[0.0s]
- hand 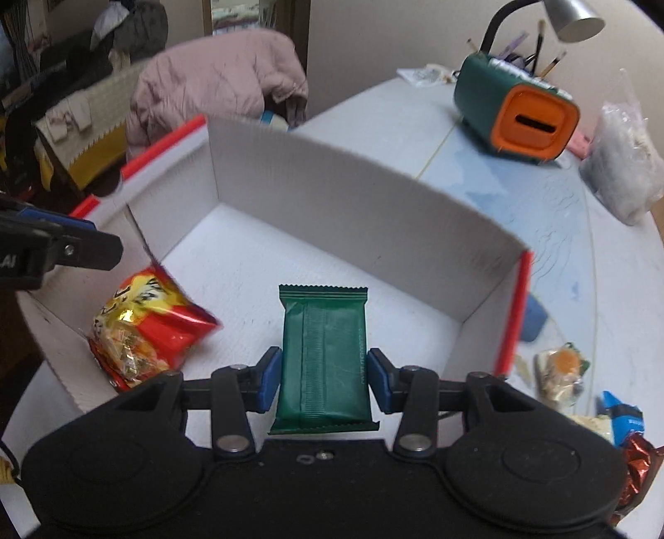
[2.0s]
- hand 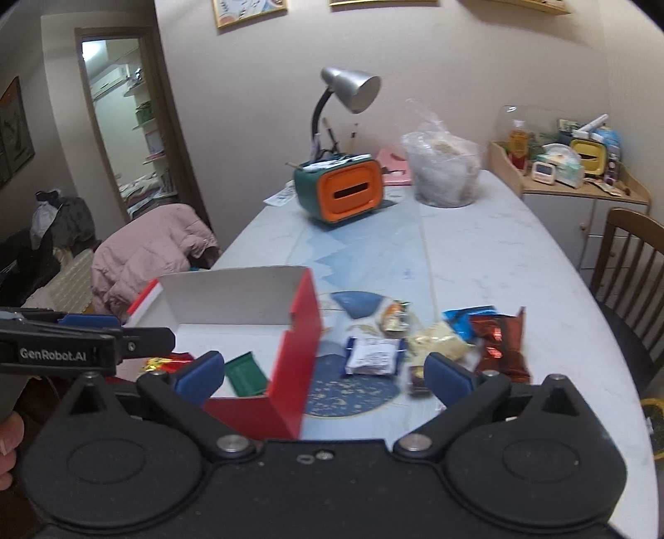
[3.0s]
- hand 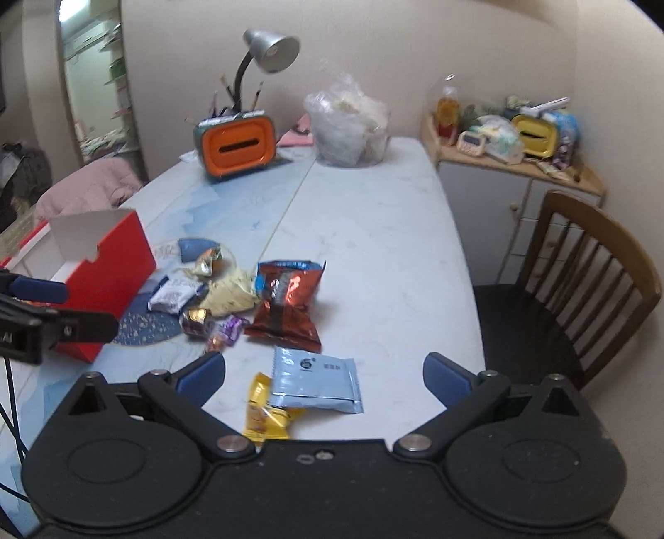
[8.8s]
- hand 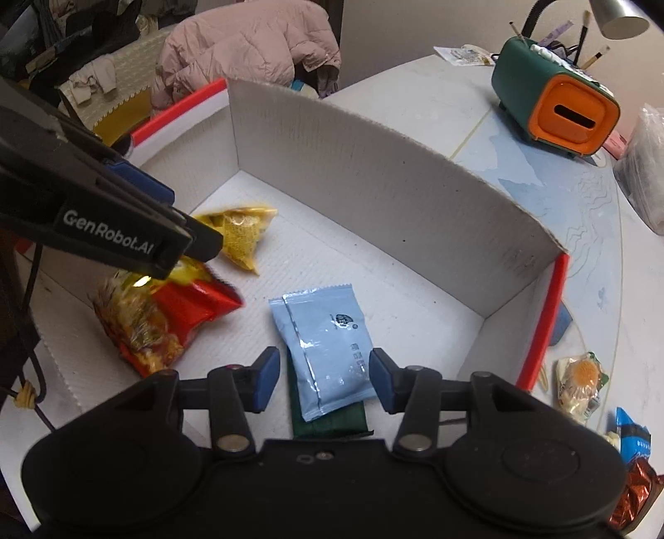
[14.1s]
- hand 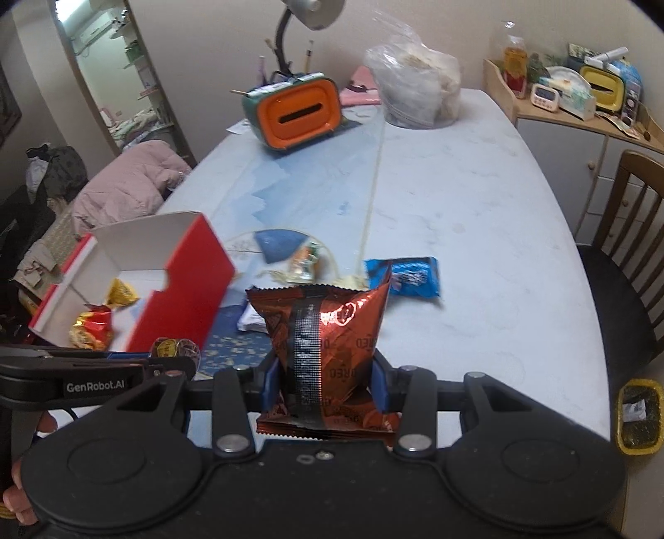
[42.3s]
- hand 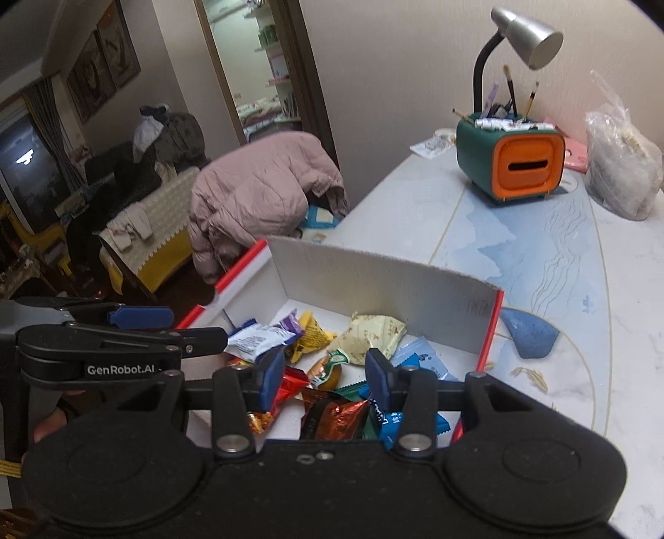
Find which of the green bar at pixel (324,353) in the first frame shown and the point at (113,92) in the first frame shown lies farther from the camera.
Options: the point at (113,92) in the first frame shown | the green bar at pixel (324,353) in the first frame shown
the point at (113,92) in the first frame shown
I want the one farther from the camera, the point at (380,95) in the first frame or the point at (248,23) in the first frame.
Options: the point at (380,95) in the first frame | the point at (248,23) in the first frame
the point at (248,23) in the first frame
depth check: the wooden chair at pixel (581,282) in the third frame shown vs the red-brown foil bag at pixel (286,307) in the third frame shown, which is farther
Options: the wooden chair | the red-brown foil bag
the wooden chair
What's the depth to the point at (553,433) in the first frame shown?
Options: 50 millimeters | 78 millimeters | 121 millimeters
50 millimeters
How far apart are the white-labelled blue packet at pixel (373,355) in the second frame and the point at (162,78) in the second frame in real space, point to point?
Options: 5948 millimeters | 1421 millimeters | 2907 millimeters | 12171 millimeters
2907 millimeters
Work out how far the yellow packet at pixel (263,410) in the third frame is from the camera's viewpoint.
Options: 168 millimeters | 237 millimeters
237 millimeters
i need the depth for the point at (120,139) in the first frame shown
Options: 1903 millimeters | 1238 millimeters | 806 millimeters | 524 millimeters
1238 millimeters
